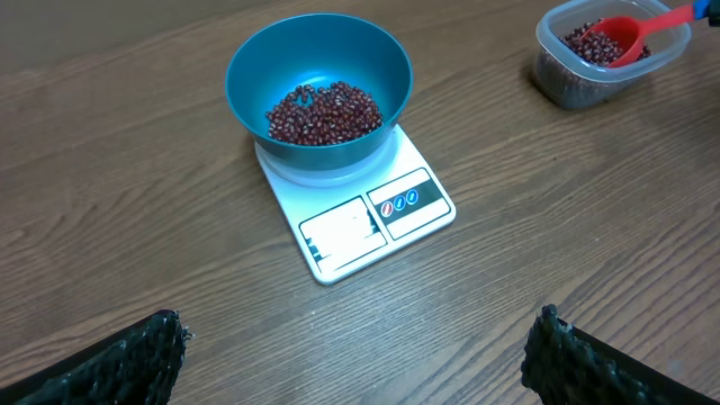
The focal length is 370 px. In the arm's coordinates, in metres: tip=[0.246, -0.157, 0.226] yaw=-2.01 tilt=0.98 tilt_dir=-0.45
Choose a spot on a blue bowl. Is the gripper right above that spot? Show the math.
Blue bowl: pixel (316, 50)
Going straight down, the gripper lands at: (354, 387)
Offset right in the picture ≈ -0.047 m
Offset up in the picture ≈ 0.318 m
Picture right, in the arm's axes = (cos(yaw), sin(yaw)) = (cos(-2.01), sin(-2.01)) = (-0.425, -0.905)
Picture up, in the arm's axes = (-sin(yaw), cos(yaw)) = (0.905, -0.425)
Move = offset right × picture right + offset up × picture up = -0.047 × (-0.425, -0.905) + 0.318 × (0.905, -0.425) = (0.308, -0.093) m
Goal = tip + move = (0.246, -0.157) + (0.308, -0.093) = (0.554, -0.250) m
Length of the move = √(0.308² + (-0.093)²) = 0.322 m
Lined up (within 0.02 m)? 0.322 ≥ 0.02, so no
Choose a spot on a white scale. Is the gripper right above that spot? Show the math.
White scale: pixel (361, 208)
Going straight down, the gripper lands at: (354, 387)
Offset right in the picture ≈ 0.003 m
Offset up in the picture ≈ 0.155 m
Picture right, in the arm's axes = (cos(yaw), sin(yaw)) = (cos(-2.01), sin(-2.01)) = (-0.425, -0.905)
Picture up, in the arm's axes = (-sin(yaw), cos(yaw)) = (0.905, -0.425)
Move = offset right × picture right + offset up × picture up = 0.003 × (-0.425, -0.905) + 0.155 × (0.905, -0.425) = (0.139, -0.069) m
Goal = tip + move = (0.246, -0.157) + (0.139, -0.069) = (0.385, -0.226) m
Length of the move = √(0.139² + (-0.069)²) = 0.155 m
Lined up (within 0.02 m)? 0.155 ≥ 0.02, so no
